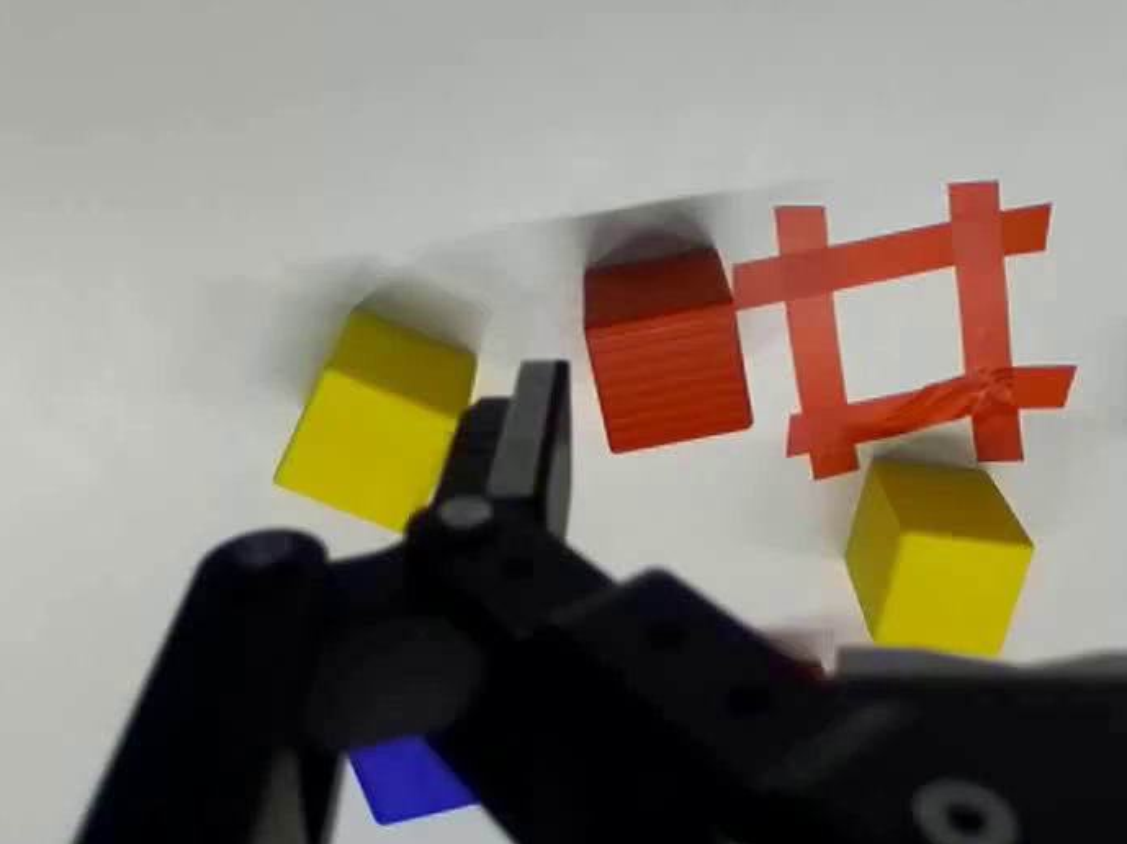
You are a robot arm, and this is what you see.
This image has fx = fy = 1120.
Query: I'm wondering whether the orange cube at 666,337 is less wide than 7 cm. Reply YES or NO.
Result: YES.
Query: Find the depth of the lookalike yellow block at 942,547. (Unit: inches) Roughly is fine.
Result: 16 in.
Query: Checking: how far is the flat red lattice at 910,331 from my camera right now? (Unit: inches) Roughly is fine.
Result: 17 in.
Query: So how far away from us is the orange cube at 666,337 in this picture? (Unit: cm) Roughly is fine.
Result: 36 cm.
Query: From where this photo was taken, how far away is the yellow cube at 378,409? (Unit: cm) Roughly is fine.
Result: 37 cm.
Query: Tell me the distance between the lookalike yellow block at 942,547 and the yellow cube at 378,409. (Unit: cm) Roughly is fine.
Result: 20 cm.
